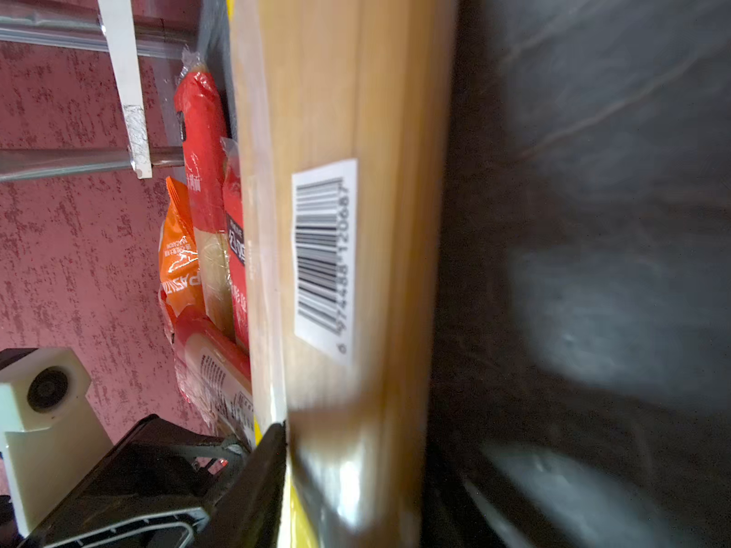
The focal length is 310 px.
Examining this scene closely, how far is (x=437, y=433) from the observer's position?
103 mm

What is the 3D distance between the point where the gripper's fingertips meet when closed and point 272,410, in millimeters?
24

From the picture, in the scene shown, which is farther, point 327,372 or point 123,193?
point 123,193

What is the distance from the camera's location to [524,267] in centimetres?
7.0

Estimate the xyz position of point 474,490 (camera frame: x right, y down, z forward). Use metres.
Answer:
(0.031, 0.059, 0.095)

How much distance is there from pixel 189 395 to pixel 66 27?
1.384ft

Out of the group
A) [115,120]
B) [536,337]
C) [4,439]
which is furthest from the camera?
[115,120]

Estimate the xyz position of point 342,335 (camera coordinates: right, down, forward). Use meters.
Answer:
(-0.005, 0.012, 0.064)

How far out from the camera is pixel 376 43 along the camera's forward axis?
5.1 centimetres

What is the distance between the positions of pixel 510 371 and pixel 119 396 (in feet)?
2.666

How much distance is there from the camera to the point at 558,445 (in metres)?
0.072

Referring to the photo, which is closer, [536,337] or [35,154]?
[536,337]

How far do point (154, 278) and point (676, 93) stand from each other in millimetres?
786

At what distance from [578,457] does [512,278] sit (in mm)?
37

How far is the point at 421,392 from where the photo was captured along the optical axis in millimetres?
63

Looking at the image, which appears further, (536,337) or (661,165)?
(536,337)

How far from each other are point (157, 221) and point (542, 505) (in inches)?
30.20

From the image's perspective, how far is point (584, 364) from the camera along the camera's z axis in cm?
6.5

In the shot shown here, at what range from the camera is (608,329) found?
0.060m

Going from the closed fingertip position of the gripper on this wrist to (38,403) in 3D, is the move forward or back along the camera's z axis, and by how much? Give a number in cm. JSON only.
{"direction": "forward", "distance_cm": 4.8}

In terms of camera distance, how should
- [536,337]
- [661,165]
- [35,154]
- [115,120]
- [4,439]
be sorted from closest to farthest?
1. [661,165]
2. [536,337]
3. [4,439]
4. [35,154]
5. [115,120]

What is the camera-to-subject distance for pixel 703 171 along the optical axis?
47 millimetres

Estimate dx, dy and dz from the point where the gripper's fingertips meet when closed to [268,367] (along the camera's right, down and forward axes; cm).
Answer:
(-2.4, -1.9, 0.5)

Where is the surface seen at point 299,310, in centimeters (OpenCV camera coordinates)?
(-1.7, 0.8, 7.7)

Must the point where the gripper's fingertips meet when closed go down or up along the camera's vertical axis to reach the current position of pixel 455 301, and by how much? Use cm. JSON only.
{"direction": "up", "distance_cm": 4.1}

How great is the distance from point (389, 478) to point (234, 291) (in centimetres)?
15.2

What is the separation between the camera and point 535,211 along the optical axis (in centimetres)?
6.5
